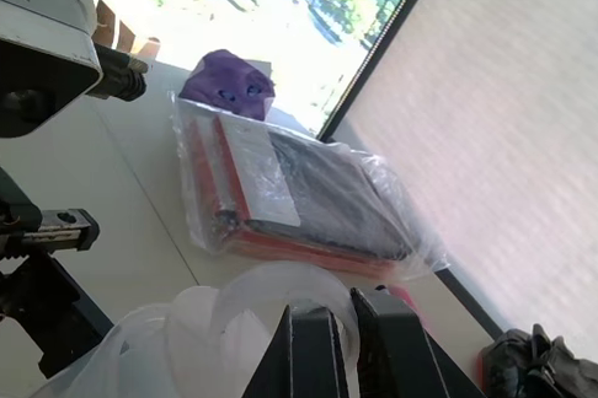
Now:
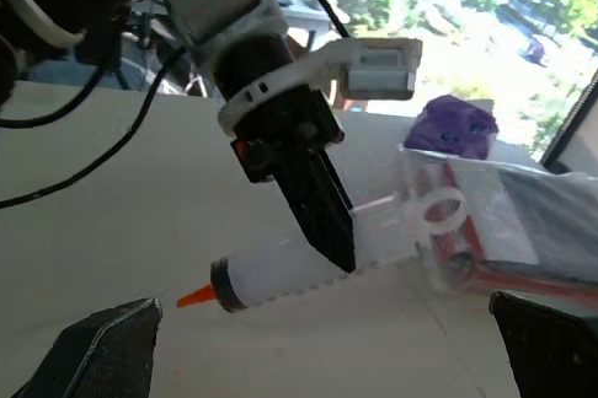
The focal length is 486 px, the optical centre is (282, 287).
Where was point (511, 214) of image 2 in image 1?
[278, 175]
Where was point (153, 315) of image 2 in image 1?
on the gripper
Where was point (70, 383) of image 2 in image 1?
on the gripper
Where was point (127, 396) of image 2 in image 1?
on the gripper
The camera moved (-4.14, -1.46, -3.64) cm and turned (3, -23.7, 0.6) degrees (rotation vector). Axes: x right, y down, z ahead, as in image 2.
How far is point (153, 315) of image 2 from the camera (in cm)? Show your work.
Match in image 1: it moves with the camera, so can't triangulate
Estimated depth: about 9.8 cm
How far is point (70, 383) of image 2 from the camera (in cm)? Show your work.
Match in image 1: it moves with the camera, so can't triangulate
Estimated depth: about 6.5 cm
